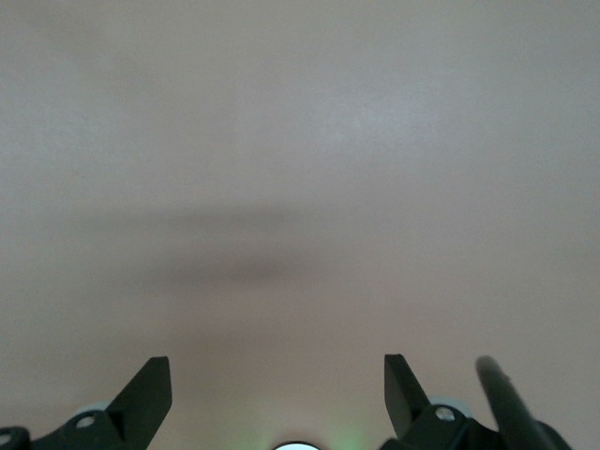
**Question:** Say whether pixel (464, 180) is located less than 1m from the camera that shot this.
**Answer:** yes

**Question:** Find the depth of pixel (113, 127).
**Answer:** around 0.614m

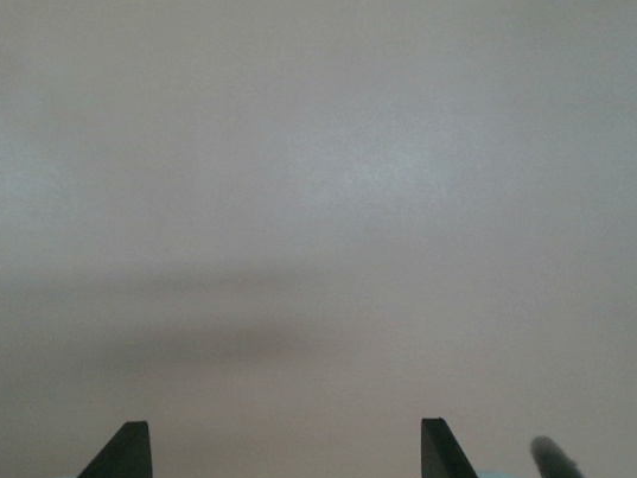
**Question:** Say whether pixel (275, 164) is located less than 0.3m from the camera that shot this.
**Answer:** no

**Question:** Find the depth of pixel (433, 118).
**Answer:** around 0.614m

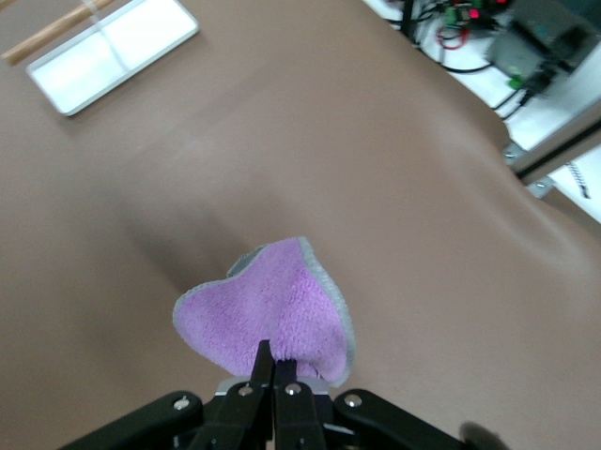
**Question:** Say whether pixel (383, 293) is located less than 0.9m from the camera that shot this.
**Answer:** yes

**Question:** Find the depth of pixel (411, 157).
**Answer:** around 0.506m

